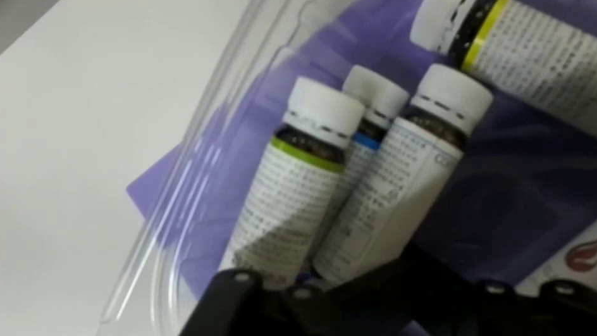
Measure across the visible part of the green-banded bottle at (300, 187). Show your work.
Actual size: about 2.3 cm
Endpoints: (257, 170), (330, 200)
Size in the image = sqrt((330 - 257)^2 + (200 - 170)^2) = 79 px
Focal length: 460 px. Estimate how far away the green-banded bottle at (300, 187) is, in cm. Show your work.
Distance from the camera = focal length * actual size / size in the image = 460 * 2.3 / 79 = 13.4 cm
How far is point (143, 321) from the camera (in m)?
0.210
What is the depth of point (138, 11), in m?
0.191
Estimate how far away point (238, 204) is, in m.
0.184
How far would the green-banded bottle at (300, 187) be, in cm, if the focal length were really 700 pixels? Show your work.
Distance from the camera = focal length * actual size / size in the image = 700 * 2.3 / 79 = 20.4 cm
